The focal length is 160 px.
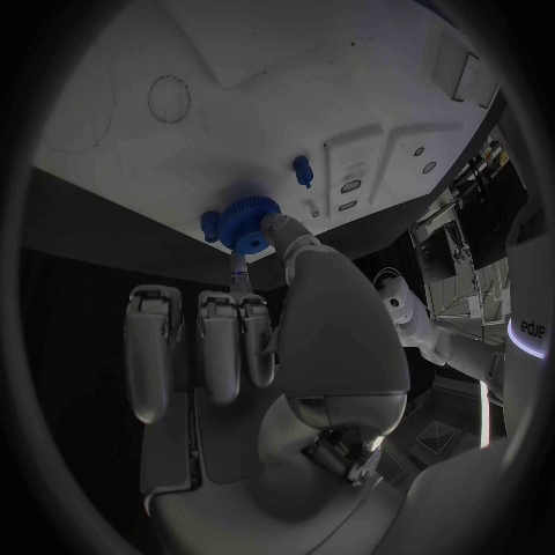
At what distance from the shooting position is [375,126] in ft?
0.28

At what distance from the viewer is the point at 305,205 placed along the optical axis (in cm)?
17.9

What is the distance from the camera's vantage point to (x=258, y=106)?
68mm

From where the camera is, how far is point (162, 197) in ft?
0.33

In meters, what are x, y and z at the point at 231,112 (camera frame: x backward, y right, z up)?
(-0.067, -0.025, 0.076)

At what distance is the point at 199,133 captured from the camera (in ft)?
0.23

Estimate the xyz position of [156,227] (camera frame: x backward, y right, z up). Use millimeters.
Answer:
(-130, -124, 41)

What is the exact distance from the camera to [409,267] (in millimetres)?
1040

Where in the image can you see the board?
(231,94)

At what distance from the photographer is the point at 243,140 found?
3.41 inches

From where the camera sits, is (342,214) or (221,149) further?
(342,214)

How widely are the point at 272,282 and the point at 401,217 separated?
443 millimetres

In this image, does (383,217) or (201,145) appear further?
(383,217)

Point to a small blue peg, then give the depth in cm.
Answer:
(302, 170), 11.1 cm

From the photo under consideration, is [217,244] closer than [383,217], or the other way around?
[217,244]

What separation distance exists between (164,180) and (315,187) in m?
0.14

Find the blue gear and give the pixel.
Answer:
(244, 223)

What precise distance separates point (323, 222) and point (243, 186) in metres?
0.15

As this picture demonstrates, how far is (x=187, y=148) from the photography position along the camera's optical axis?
7.7 centimetres

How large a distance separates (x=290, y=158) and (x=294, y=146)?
0.45 inches
